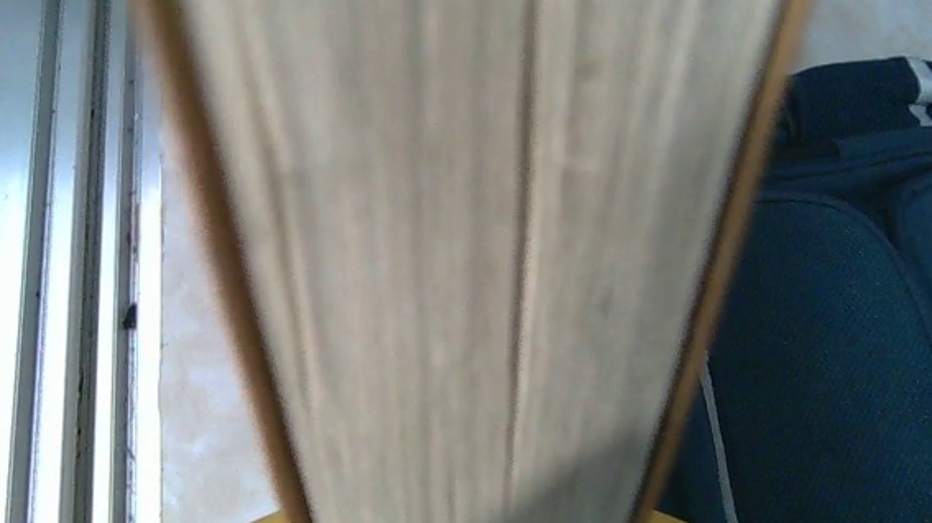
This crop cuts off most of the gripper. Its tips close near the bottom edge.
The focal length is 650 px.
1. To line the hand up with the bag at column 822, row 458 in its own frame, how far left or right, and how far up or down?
right 13.5 centimetres and down 9.0 centimetres
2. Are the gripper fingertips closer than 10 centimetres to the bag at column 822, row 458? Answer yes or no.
no
